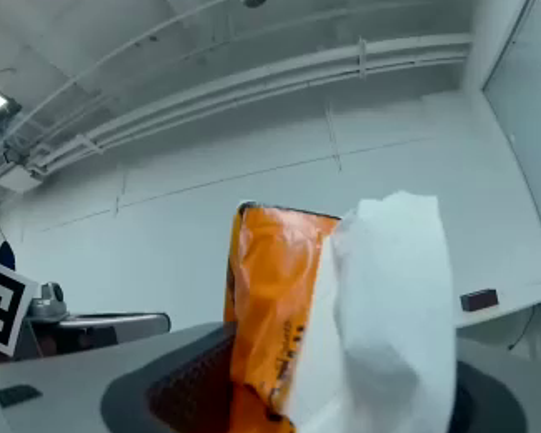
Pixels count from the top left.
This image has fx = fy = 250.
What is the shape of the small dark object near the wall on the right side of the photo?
The small dark object is shaped like a rectangular block.

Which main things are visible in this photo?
The photo shows an orange packet, a white cloth-like item, dark gripper parts, a pale wall, ceiling pipes and a black-and-white marker.

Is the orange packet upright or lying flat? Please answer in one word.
Upright

What is the direct line distance between the spot at x=347, y=99 and the point at pixel x=528, y=300?
2.6 m.

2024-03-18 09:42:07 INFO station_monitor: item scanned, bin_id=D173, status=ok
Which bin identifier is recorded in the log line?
The recorded bin identifier is D173.

How far from the camera would you say the spot at x=410, y=47 is?
1.8 m.

Along the viewing direction, how far away is the point at pixel x=528, y=300?
1.2 m.

